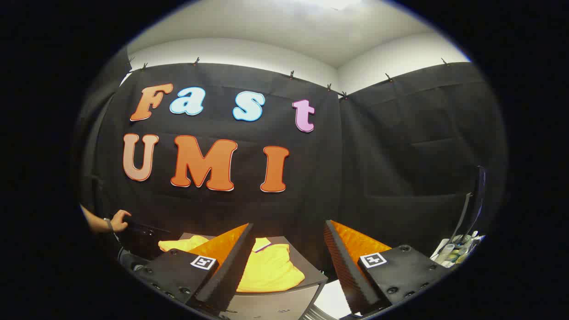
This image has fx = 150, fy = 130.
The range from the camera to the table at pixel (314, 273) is 25 cm.
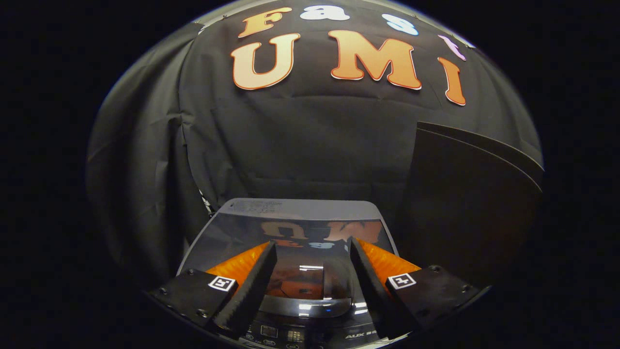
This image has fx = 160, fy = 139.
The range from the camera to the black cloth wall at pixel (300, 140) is 60 cm.
